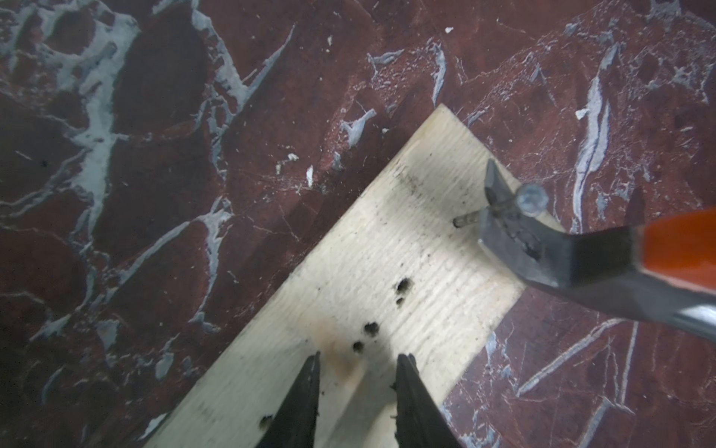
**How far away is the pale wooden board @ x=386, y=271 from the hand's fingertips?**
0.035 m, roughly.

